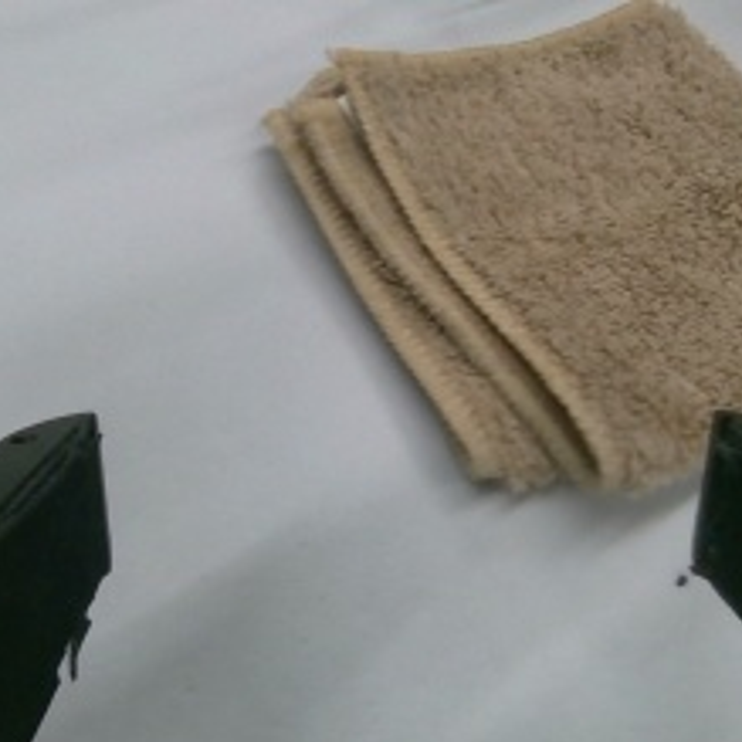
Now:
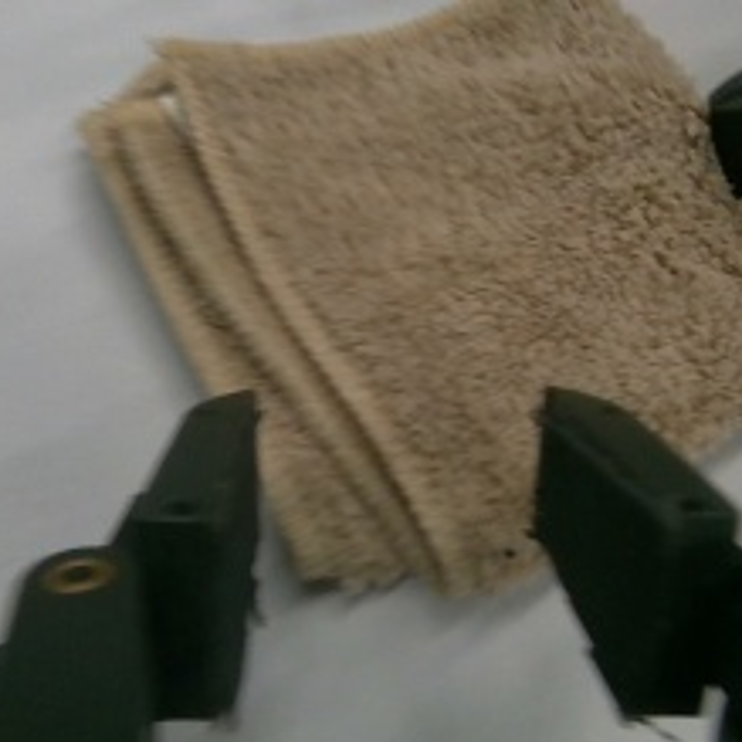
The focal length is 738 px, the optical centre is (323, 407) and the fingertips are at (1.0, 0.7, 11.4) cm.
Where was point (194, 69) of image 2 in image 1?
[362, 74]
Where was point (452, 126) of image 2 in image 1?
[574, 126]
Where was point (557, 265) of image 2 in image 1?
[671, 246]
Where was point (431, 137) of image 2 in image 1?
[558, 133]
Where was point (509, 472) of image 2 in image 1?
[650, 393]
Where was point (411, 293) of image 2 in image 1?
[552, 259]
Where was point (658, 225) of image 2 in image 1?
out of view
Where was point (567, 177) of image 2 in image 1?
[675, 175]
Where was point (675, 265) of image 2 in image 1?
out of view
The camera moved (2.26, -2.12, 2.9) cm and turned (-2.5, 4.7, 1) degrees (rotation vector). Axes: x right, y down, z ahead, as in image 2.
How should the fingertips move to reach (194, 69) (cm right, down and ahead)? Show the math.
Same point in image 1: (362, 74)
Lens distortion: small
Corrected for the turn = (362, 74) rotated by (2.5, -4.7, -1) degrees = (295, 35)
Parallax in x = 295 - 194 = 101 px
Pixels from centre = 295 - 323 = -28 px
Depth = (focal length * move right - pixels from centre * move ahead) / parallax = (738 * 2.26 - (-28) * 2.9) / 101 = (1667.88 - (-81.2)) / 101 = 1749.08 / 101 = 17.3 cm
Right of the camera = (x - centre x) * depth / focal length = (194 - 323) * 17.3 / 738 = -3.0 cm
Down from the camera = (y - centre y) * depth / focal length = (69 - 407) * 17.3 / 738 = -7.9 cm
Offset = (right, down, depth) - fingertips = (-3.0, -7.9, 17.3) - (1.0, 0.7, 11.4) = (-4.0, -8.6, 5.9) cm
Between the fingers? no
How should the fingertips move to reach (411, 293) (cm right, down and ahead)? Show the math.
Same point in image 1: (552, 259)
Lens distortion: small
Corrected for the turn = (552, 259) rotated by (2.5, -4.7, -1) degrees = (486, 225)
Parallax in x = 486 - 411 = 75 px
Pixels from centre = 486 - 323 = 163 px
Depth = (focal length * move right - pixels from centre * move ahead) / parallax = (738 * 2.26 - 163 * 2.9) / 75 = (1667.88 - 472.7) / 75 = 1195.18 / 75 = 15.9 cm
Right of the camera = (x - centre x) * depth / focal length = (411 - 323) * 15.9 / 738 = 1.9 cm
Down from the camera = (y - centre y) * depth / focal length = (293 - 407) * 15.9 / 738 = -2.5 cm
Offset = (right, down, depth) - fingertips = (1.9, -2.5, 15.9) - (1.0, 0.7, 11.4) = (0.9, -3.2, 4.5) cm
Between the fingers? no
